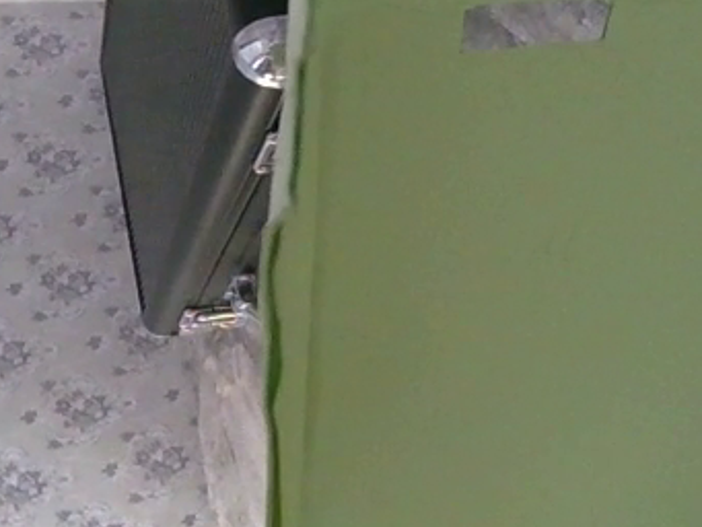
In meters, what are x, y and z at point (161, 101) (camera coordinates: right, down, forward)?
(-0.086, -0.074, 0.360)

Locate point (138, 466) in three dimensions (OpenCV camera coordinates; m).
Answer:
(-0.193, 0.185, 0.714)

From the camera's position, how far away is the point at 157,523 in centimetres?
71.1

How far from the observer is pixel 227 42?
0.249m

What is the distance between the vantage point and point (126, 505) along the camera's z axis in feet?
2.312

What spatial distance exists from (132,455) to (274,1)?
1.868 feet

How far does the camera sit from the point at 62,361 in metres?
0.706

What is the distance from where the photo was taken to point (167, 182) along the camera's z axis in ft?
1.207

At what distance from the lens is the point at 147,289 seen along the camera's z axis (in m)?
0.450

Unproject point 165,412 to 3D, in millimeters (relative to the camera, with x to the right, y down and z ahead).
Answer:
(-172, 139, 731)

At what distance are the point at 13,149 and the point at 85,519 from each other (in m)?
0.346

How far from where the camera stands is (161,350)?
74.0cm

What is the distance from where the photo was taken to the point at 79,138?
2.447 ft

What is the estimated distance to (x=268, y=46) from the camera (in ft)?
0.762
